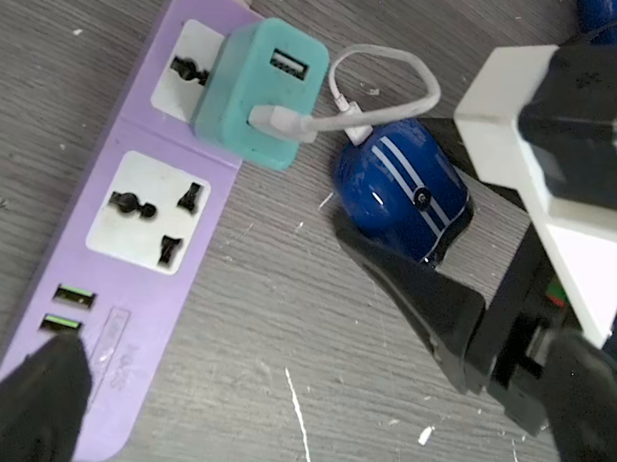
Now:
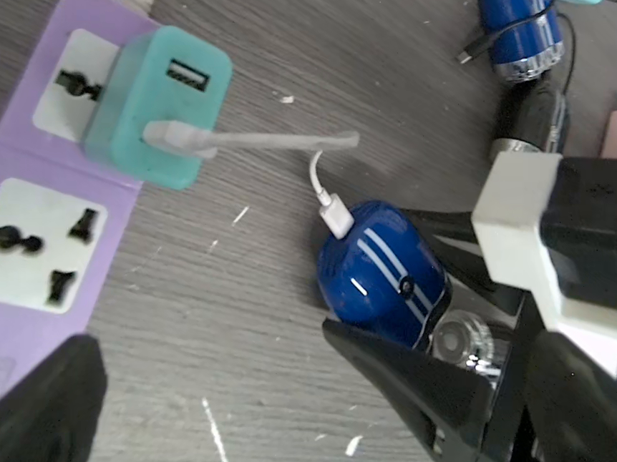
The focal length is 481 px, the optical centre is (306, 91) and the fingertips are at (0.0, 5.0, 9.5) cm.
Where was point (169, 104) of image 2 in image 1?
[273, 91]
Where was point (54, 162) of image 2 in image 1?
[167, 139]
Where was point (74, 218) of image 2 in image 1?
[182, 190]
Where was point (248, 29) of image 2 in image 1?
[338, 22]
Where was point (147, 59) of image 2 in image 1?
[253, 48]
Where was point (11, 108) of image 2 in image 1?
[133, 89]
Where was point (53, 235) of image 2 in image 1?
[164, 204]
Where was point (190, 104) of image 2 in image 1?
[291, 91]
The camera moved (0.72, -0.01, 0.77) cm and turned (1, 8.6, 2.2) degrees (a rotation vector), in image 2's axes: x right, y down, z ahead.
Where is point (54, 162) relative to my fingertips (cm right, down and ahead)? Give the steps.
Same point in image 1: (167, 139)
Lens distortion: small
With the camera's turn undone = (167, 139) rotated by (-1, -8.6, -2.2) degrees = (86, 158)
Shift in x = 86 - 54 = 32 px
Pixels from centre = 86 - 306 = -220 px
Depth = (focal length * move right - pixels from centre * move ahead) / shift = (481 * 0.72 - (-220) * 0.77) / 32 = (346.32 - (-169.4)) / 32 = 515.72 / 32 = 16.1 cm
Right of the camera = (x - centre x) * depth / focal length = (54 - 306) * 16.1 / 481 = -8.4 cm
Down from the camera = (y - centre y) * depth / focal length = (162 - 91) * 16.1 / 481 = 2.4 cm
From the fingertips = (right, down, depth) - fingertips = (-8.4, 2.4, 16.1) - (0.0, 5.0, 9.5) = (-8.4, -2.6, 6.6) cm
Would the fingertips close on that exact spot? no
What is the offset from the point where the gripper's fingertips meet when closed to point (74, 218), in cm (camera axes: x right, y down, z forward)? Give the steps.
Same point in image 1: (182, 190)
Lens distortion: small
With the camera's turn undone = (182, 190) rotated by (-1, -8.6, -2.2) degrees = (105, 211)
Shift in x = 105 - 74 = 31 px
Pixels from centre = 105 - 306 = -201 px
Depth = (focal length * move right - pixels from centre * move ahead) / shift = (481 * 0.72 - (-201) * 0.77) / 31 = (346.32 - (-154.77)) / 31 = 501.09 / 31 = 16.2 cm
Right of the camera ≈ -7.8 cm
Down from the camera ≈ 4.0 cm
From the fingertips = (right, down, depth) - fingertips = (-7.8, 4.0, 16.2) - (0.0, 5.0, 9.5) = (-7.8, -1.0, 6.7) cm
Would the fingertips close on that exact spot? no
